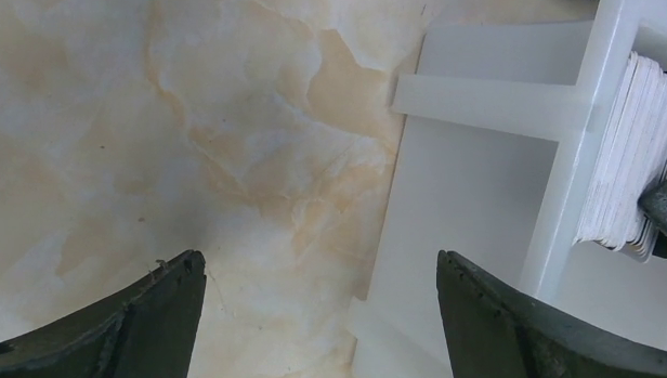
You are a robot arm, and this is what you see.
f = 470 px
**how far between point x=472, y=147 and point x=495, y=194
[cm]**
I'd say 1.8 cm.

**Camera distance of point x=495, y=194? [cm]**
Looks like 14.8 cm.

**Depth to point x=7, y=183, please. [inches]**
Its depth is about 4.7 in.

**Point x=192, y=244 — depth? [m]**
I'd estimate 0.152 m.

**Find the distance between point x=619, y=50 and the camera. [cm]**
Looks like 11.9 cm.

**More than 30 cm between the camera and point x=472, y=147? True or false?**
false

